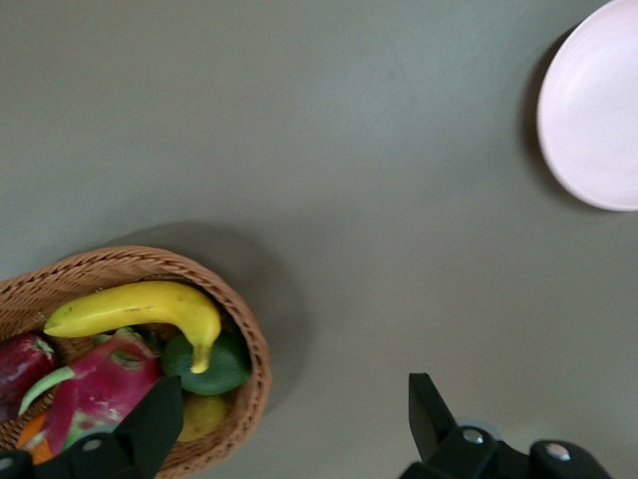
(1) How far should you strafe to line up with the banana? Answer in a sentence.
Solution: Measured left/right from the fingertips, the banana sits 15.2 cm to the left.
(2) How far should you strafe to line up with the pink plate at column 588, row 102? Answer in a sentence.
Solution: Measured left/right from the fingertips, the pink plate sits 27.3 cm to the right.
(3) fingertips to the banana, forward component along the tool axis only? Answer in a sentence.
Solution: To be level with the banana, the gripper must still advance 20.0 cm.
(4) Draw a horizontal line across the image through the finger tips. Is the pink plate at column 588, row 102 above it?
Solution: Yes.
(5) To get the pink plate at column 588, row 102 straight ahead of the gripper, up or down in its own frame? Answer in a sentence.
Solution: For pointing at the pink plate at column 588, row 102, the required vertical shift in the gripper's frame is up.
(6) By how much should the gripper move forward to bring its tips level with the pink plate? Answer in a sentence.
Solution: Along the tool axis, the pink plate sits beyond the tool tip by 22.7 cm.
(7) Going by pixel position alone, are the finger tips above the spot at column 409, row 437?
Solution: Yes.
